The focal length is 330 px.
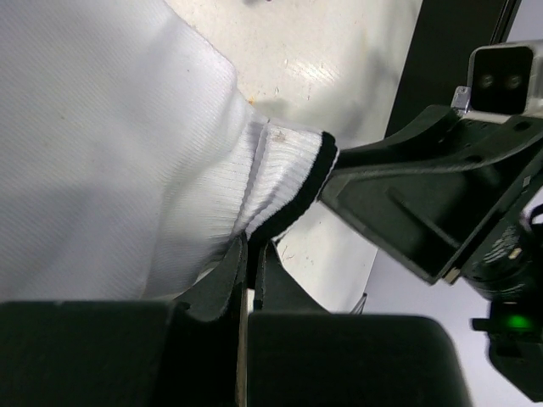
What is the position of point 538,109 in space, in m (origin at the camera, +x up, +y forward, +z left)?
(0.058, 0.199, -0.162)

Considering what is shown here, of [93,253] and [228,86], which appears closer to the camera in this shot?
[93,253]

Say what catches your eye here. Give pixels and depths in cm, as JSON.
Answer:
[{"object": "white socks", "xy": [110, 153], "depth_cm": 9.4}]

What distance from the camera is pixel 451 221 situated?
0.17 m

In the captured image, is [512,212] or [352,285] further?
[352,285]

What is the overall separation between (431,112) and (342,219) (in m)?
0.12

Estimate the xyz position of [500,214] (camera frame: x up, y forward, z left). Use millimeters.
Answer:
(-5, 171, -120)

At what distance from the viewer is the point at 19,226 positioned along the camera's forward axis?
0.256ft

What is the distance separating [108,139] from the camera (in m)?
0.09

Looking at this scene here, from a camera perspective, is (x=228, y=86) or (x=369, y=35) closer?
(x=228, y=86)

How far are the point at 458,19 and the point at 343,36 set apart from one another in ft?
0.71

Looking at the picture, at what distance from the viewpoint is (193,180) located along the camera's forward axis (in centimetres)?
12.7

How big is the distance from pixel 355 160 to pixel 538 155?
0.287ft

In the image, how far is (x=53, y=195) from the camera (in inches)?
3.29

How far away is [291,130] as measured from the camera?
14.2cm

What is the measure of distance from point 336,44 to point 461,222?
12.5 centimetres

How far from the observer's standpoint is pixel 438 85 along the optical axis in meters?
0.36

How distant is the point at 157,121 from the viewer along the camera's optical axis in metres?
0.10
